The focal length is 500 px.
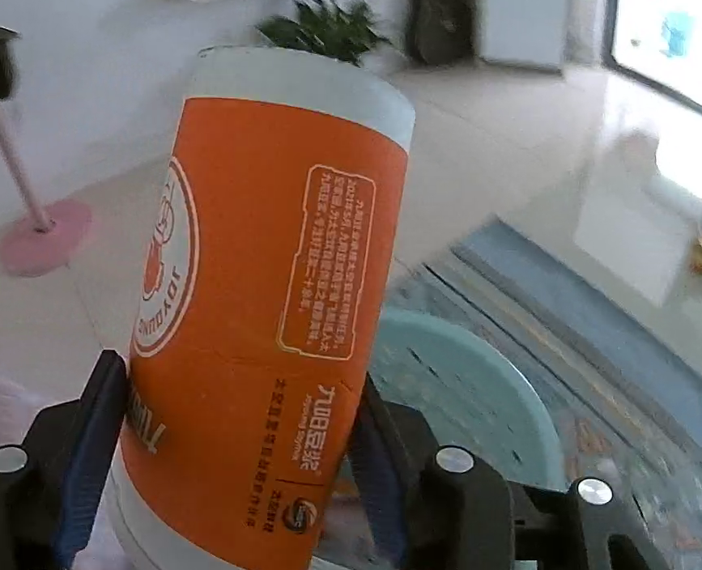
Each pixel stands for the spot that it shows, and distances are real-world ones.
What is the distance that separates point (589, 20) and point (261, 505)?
2.929m

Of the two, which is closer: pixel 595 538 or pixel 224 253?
pixel 595 538

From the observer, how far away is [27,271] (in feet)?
4.297

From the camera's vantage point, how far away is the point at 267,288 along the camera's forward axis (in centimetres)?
8.4

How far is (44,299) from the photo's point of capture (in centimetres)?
123.9

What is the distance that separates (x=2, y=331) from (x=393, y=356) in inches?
49.45

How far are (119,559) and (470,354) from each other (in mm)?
268

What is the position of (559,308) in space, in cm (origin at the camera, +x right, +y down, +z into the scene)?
(32.4, 4.0, 72.1)

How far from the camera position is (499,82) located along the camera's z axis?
7.193ft

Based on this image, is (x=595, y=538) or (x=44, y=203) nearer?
(x=595, y=538)

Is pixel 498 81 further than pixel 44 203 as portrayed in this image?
Yes

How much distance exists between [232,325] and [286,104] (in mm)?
40

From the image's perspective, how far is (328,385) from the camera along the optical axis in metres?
0.090

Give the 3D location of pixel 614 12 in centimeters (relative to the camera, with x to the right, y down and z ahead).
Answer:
(161.9, -145.8, 226.3)

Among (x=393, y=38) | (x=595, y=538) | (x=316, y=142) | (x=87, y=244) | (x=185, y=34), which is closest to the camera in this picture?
(x=595, y=538)

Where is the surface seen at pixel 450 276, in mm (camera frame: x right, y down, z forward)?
(157, -12, 775)

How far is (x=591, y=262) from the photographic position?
788 mm

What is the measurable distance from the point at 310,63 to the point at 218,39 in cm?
186.2

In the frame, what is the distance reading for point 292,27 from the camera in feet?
5.471

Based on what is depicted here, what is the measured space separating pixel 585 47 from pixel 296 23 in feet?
5.657

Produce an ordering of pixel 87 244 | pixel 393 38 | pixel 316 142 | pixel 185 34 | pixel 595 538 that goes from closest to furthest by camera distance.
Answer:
pixel 595 538
pixel 316 142
pixel 87 244
pixel 185 34
pixel 393 38

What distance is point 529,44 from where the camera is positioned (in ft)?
7.292

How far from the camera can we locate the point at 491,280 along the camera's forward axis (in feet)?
2.512
